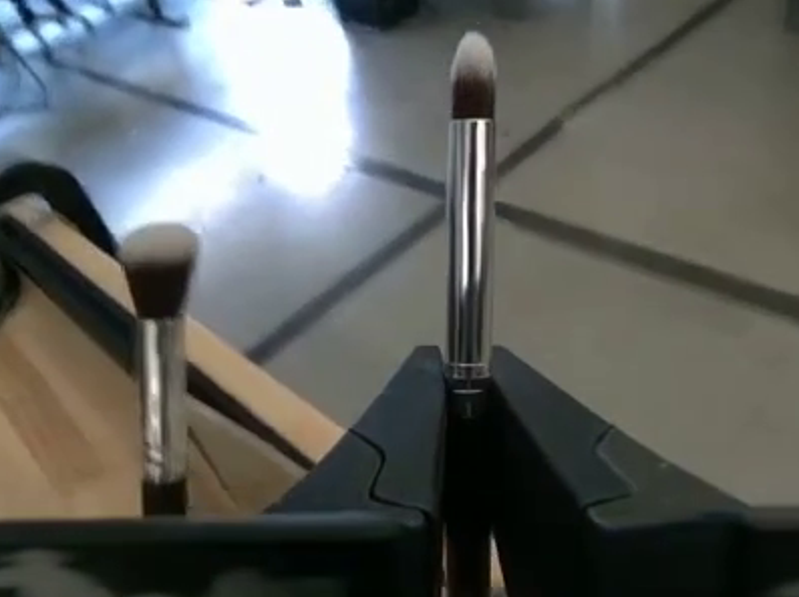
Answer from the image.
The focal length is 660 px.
The end effector points straight at the ferrule at pixel column 469, row 274 after shifting 0.2 cm left and 2.1 cm up.
The gap from the gripper tips to the thin makeup brush at pixel column 469, row 234 is around 2.7 cm.
Relative to the camera, the ferrule at pixel column 469, row 274 sits at a depth of 9.6 cm.
